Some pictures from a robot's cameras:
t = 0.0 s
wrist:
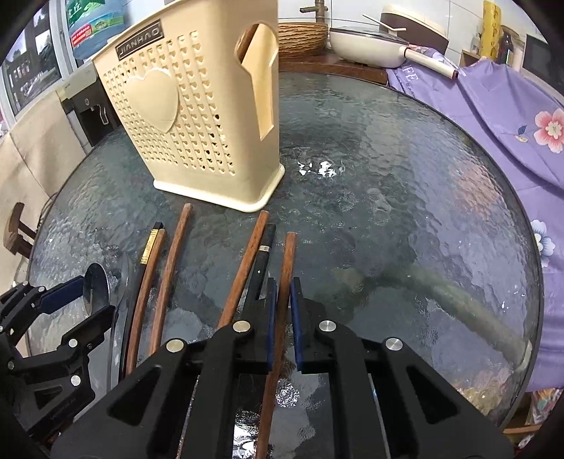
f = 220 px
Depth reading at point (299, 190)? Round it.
about 18 centimeters
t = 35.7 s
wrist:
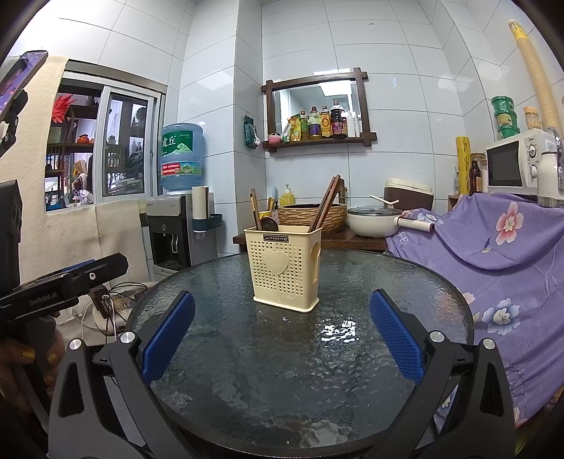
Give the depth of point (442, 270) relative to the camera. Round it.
about 64 centimeters
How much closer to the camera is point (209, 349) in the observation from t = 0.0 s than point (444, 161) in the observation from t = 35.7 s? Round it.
101 centimeters
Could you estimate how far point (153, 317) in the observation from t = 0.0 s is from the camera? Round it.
about 12 centimeters
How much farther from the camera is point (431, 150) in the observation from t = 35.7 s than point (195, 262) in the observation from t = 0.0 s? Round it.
95 centimeters
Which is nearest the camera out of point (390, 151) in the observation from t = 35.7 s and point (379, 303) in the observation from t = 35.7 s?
point (379, 303) in the observation from t = 35.7 s
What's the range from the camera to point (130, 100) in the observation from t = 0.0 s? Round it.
about 11 centimeters
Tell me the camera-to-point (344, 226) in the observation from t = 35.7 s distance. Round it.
about 120 centimeters
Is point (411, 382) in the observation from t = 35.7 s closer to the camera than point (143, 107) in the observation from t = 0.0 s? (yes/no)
no
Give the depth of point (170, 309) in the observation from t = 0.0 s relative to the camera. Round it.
about 12 centimeters
